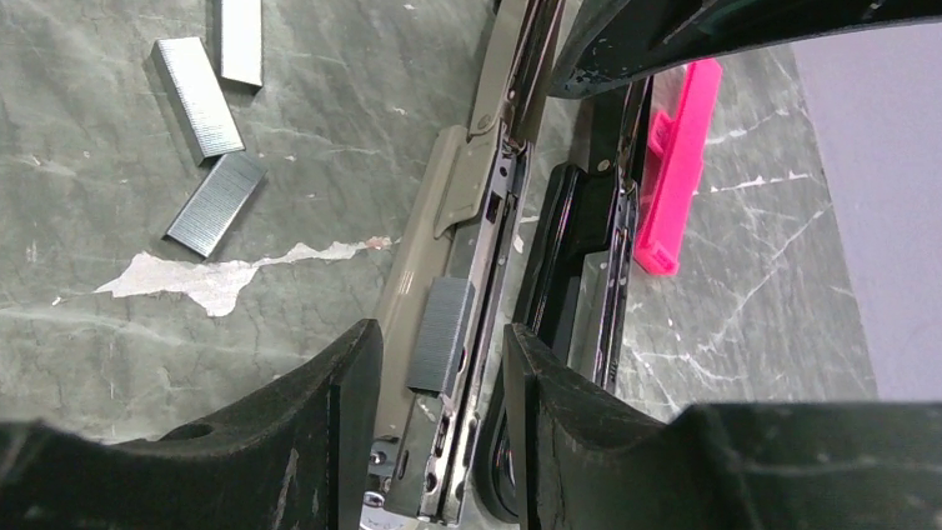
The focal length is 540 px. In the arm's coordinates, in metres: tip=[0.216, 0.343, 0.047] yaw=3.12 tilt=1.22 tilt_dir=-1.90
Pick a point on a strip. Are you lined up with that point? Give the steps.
Strip: at (179, 56)
Spot straight below the gripper: (409, 340)
Error right in the image ≈ -0.069 m
Error up in the image ≈ 0.076 m
Image right, in the arm's axes = (cos(yaw), sin(yaw)) = (cos(3.12), sin(3.12)) = (-1.000, 0.022)
Image up, in the arm's axes = (-sin(yaw), cos(yaw)) = (-0.022, -1.000)
Move = error right × image right + error up × image up = -0.069 × (-1.000, 0.022) + 0.076 × (-0.022, -1.000) = (0.067, -0.078) m
New position = tip + move = (0.216, 0.343) + (0.067, -0.078) = (0.283, 0.265) m
Length of the move = √(0.067² + (-0.078)²) = 0.103 m
Lined up (within 0.02 m)? 0.103 ≥ 0.02, so no
